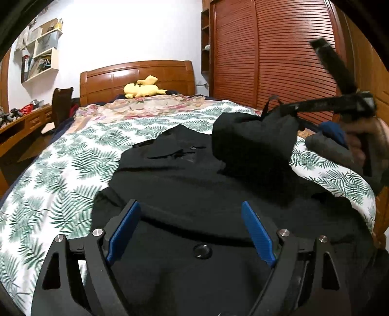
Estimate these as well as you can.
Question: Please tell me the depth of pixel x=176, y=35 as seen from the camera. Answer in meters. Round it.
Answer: I'd estimate 1.43 meters.

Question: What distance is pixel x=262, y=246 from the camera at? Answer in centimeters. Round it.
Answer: Roughly 7 centimeters from the viewpoint.

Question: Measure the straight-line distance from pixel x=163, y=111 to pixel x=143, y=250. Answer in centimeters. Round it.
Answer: Just about 101 centimeters.

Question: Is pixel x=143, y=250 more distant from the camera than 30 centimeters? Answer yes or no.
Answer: no

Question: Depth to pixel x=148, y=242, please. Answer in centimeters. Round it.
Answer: That's 18 centimeters.

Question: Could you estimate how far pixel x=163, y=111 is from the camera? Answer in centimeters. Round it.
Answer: I'd say 104 centimeters.

